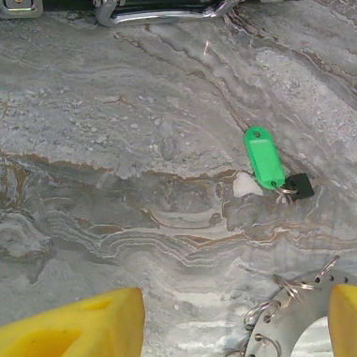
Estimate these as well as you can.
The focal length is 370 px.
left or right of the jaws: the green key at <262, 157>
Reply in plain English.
The side of the gripper that the green key at <262, 157> is on is the right.
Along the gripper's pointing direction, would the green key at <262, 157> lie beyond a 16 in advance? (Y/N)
N
